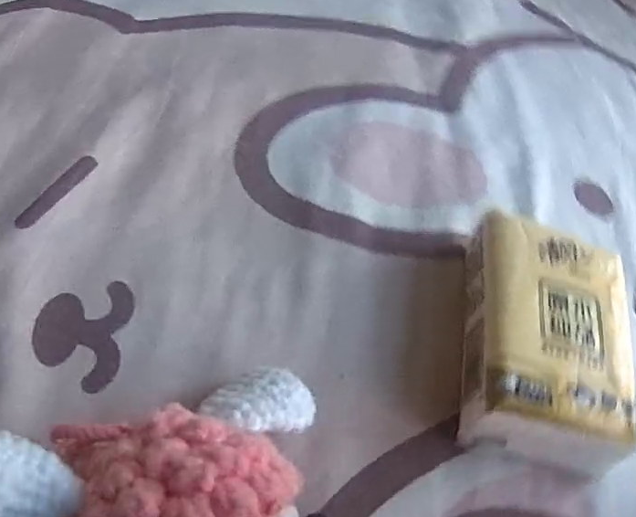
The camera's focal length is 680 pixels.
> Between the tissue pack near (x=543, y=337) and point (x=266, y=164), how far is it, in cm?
11.1
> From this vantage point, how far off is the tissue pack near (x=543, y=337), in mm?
191
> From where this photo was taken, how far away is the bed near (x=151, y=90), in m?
0.250
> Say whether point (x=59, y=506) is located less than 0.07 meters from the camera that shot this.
no
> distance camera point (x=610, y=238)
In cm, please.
26.6
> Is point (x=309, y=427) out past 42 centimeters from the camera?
no
